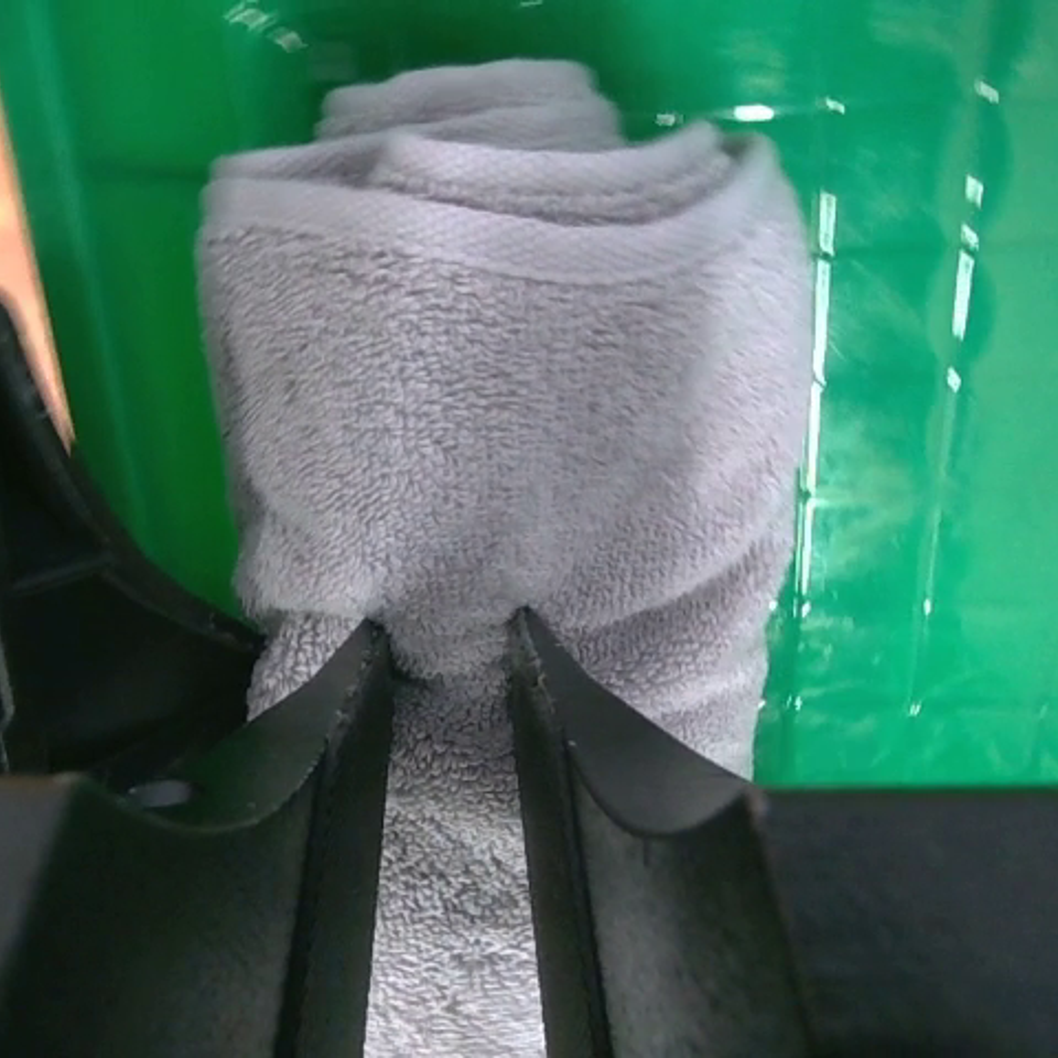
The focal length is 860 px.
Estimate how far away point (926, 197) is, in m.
0.162
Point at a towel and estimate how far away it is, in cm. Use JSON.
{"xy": [514, 369], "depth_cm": 13.3}
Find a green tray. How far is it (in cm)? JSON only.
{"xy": [975, 627], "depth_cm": 18.8}
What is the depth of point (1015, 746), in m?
0.196
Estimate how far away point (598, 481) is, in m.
0.138
